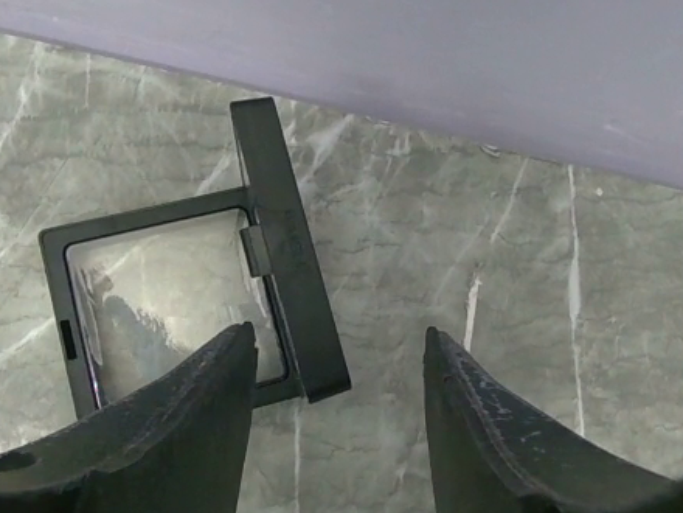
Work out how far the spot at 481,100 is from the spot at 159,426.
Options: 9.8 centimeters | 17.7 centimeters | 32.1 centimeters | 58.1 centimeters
17.7 centimeters
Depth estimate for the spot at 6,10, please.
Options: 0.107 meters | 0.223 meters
0.223 meters
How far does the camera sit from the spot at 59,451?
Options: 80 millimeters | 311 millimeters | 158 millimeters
80 millimeters
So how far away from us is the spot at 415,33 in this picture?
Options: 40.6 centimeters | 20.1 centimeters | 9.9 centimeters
20.1 centimeters
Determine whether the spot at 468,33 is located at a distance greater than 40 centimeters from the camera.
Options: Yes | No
No
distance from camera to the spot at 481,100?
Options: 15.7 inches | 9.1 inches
9.1 inches
